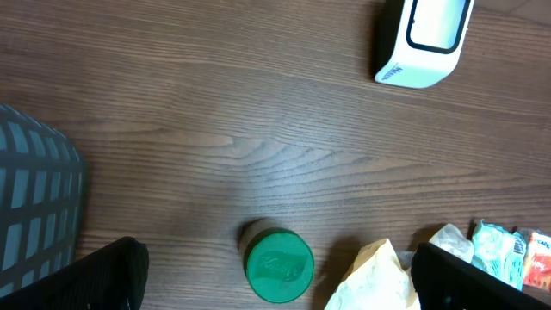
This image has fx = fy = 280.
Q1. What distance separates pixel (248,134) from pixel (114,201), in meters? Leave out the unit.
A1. 0.169

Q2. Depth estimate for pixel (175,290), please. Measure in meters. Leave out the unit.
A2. 0.316

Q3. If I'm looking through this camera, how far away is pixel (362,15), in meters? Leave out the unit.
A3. 0.392

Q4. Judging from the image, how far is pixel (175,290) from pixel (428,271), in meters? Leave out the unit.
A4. 0.305

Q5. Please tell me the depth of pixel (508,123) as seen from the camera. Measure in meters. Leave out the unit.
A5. 0.428

